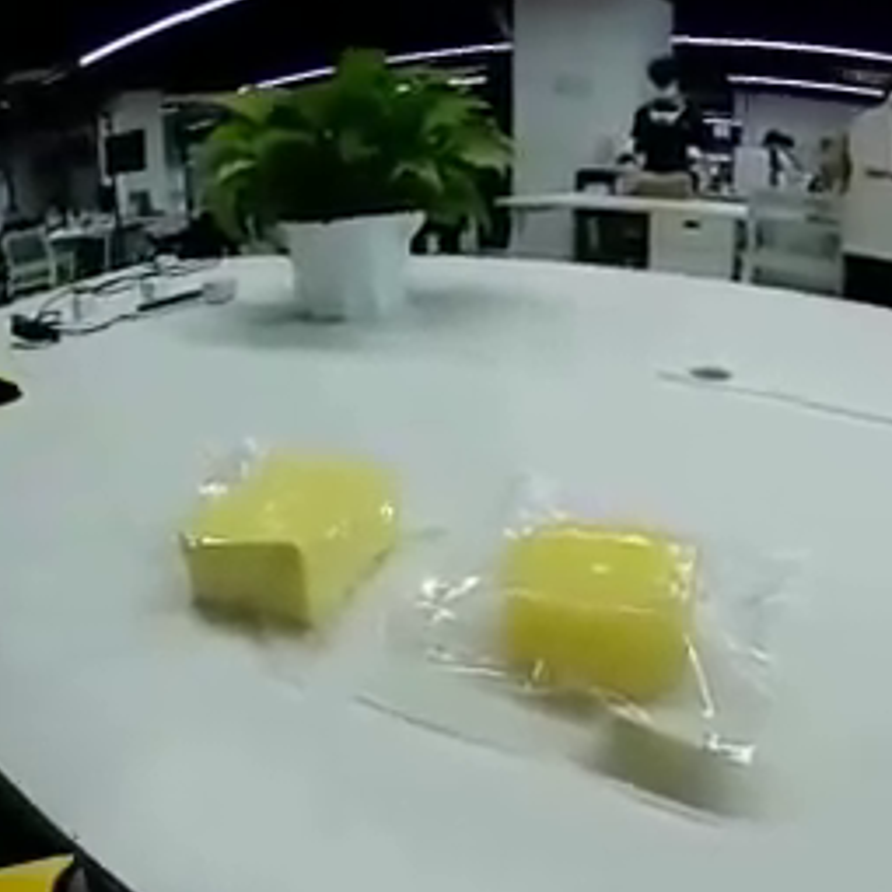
Q: How much distance separates the camera from the brick-shaped block at x=292, y=536?
Options: 305 mm | 538 mm | 1676 mm | 950 mm
A: 305 mm
Q: Depth estimate for the plant at x=351, y=176, please.
Options: 733 mm | 1217 mm
A: 733 mm
Q: Teleop here, how wide is the rounder block at x=599, y=603 so I can set the jaws?
Options: 72 mm | 39 mm
A: 72 mm
Q: Find the distance between the rounder block at x=599, y=603 and the plant at x=351, y=176.
Options: 676 mm | 1479 mm | 1000 mm | 2188 mm
A: 676 mm
Q: Report the depth value at the rounder block at x=599, y=603.
Options: 398 mm | 175 mm | 264 mm | 599 mm
A: 264 mm
